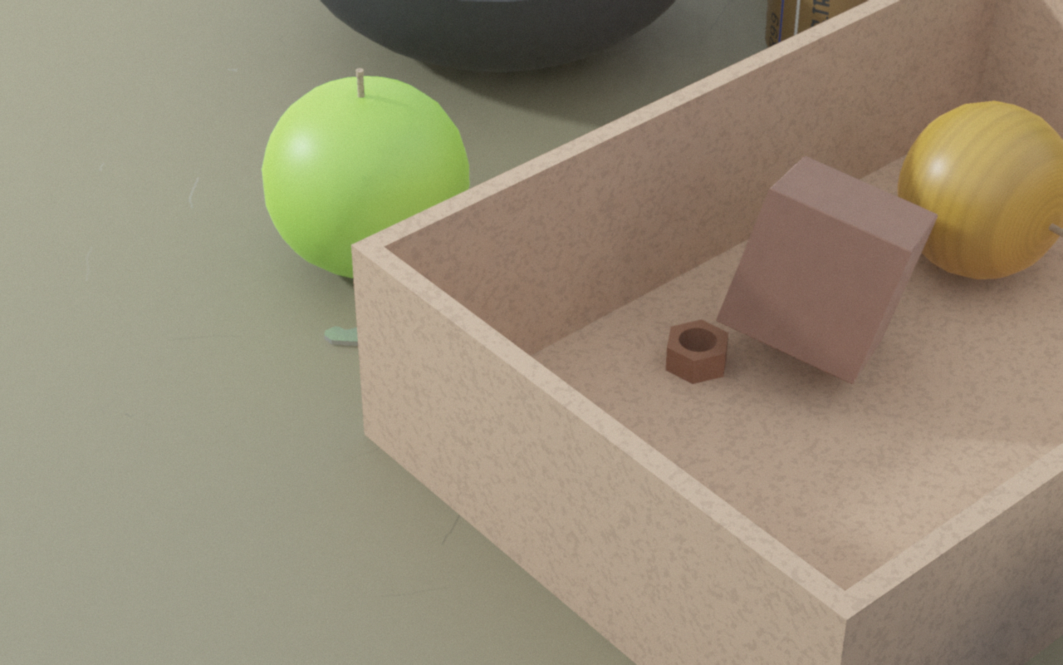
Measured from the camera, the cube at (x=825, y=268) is 0.64m away.
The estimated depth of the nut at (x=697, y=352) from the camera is 0.67m.
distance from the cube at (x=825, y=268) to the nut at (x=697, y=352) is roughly 0.05m
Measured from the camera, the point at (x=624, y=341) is 0.69m away.
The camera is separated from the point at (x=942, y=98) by 0.77m.
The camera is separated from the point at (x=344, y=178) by 0.68m.
